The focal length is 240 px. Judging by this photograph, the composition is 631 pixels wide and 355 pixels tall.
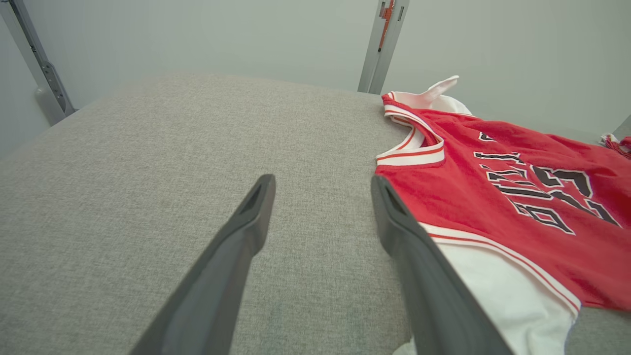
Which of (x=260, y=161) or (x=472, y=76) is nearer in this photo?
(x=260, y=161)

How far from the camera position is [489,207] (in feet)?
0.763

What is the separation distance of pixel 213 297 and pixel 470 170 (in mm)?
281

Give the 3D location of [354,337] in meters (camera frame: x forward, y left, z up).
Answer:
(0.148, -0.025, -0.105)

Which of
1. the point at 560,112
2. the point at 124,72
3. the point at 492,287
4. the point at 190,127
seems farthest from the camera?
the point at 560,112

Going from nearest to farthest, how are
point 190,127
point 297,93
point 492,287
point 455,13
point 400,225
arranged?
point 400,225 → point 492,287 → point 190,127 → point 297,93 → point 455,13

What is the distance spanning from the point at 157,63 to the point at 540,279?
92.0cm

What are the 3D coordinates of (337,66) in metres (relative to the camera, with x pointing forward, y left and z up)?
(0.720, -0.070, 0.309)

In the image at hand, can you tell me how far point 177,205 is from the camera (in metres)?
0.195

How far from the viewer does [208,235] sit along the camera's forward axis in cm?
17.9

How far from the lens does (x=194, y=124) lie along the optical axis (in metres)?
0.281

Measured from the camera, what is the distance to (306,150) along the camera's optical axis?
0.873 feet

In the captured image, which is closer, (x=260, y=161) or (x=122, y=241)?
(x=122, y=241)

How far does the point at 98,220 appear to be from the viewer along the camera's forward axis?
6.94 inches

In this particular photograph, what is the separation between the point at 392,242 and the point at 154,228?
17.7cm

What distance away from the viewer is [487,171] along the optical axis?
0.267 meters

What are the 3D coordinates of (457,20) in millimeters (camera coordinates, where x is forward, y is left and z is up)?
(640, -388, 406)

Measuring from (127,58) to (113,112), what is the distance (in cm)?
56.4

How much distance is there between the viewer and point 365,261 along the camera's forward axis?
0.594 ft

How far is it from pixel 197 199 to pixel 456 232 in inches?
8.47

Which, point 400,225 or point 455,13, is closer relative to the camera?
point 400,225

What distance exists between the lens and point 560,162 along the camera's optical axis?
11.45 inches

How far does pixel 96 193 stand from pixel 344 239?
20.8cm
